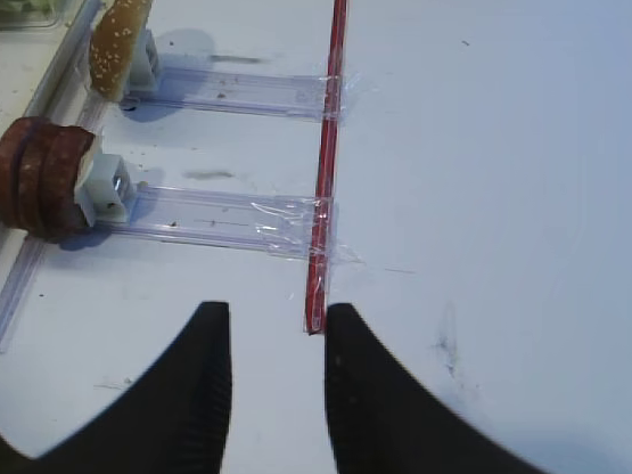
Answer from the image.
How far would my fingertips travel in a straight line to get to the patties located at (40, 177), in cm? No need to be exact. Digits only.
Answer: 21
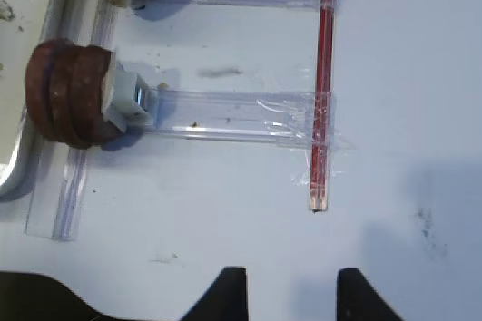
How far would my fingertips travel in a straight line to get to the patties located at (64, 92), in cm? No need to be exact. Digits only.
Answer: 21
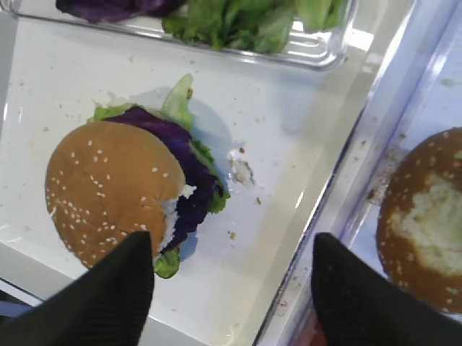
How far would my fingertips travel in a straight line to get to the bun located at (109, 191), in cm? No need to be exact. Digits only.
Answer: 9
